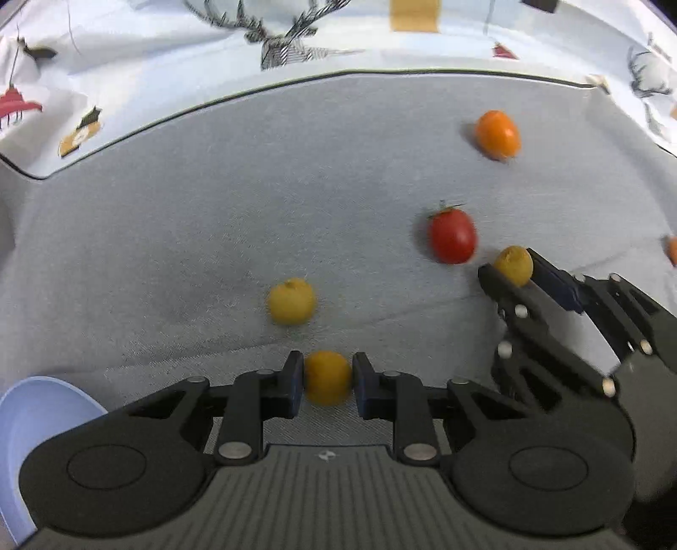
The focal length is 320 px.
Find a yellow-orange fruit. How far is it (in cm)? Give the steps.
Pixel: (328, 384)
Edges: (328, 350), (328, 405)
Span in pixels = 405 − 350 = 55 px
True span ≈ 2.4 cm
Depth = focal length × true span / span in pixels = 320 × 2.4 / 55 = 14.0 cm
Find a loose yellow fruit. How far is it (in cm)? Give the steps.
Pixel: (292, 301)
Edges: (268, 313), (315, 293)
Span in pixels = √((315 − 268)² + (313 − 293)²) = 51 px
True span ≈ 2.6 cm
Depth = focal length × true span / span in pixels = 320 × 2.6 / 51 = 16.3 cm
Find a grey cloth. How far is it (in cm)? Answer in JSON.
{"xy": [212, 212], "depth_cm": 18.2}
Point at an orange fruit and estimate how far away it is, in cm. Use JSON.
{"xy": [497, 133], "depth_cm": 18.5}
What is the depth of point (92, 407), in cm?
12.7
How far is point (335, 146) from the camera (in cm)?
19.6
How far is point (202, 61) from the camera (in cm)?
23.4
